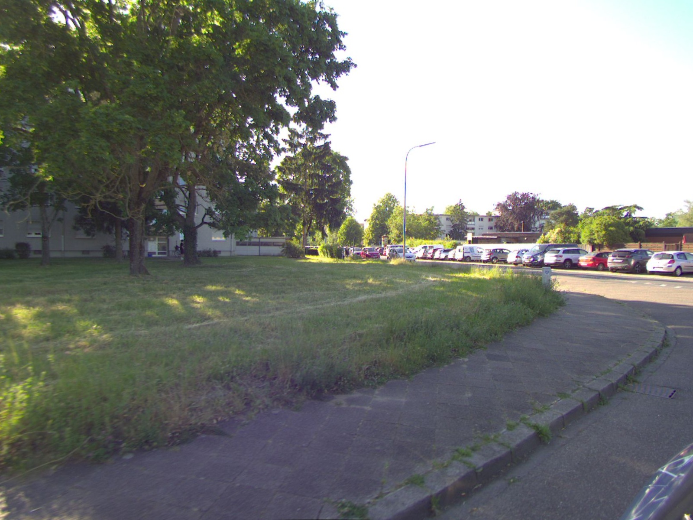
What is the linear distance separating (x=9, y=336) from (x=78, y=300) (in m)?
3.20

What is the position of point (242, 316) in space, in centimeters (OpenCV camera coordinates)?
(-175, 91, 715)

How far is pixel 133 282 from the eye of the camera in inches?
500

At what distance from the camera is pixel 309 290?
441 inches

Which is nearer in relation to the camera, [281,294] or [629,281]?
[281,294]

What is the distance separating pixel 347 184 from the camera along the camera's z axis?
50.9 metres

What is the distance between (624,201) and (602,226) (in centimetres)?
931

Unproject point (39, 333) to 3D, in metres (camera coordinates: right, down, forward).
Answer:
(-4.33, 0.99, 5.86)

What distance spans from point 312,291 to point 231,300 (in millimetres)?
2569

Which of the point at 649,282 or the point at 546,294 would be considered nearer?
the point at 546,294

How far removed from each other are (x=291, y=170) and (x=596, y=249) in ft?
90.9

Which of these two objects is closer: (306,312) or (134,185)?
(306,312)

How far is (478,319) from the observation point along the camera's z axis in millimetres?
7477

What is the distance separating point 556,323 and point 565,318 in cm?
84

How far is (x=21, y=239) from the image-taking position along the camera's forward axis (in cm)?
3191

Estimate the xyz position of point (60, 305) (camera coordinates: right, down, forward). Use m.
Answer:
(-5.56, 0.85, 8.11)

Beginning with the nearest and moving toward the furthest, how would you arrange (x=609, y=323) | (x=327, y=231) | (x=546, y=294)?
1. (x=609, y=323)
2. (x=546, y=294)
3. (x=327, y=231)

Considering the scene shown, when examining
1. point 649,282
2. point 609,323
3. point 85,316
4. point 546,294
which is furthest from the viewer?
point 649,282

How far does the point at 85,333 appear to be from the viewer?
602 centimetres

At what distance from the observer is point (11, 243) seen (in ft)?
115

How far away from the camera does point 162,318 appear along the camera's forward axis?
277 inches

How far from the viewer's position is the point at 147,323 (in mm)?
6608

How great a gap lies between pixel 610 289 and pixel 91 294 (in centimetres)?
1697
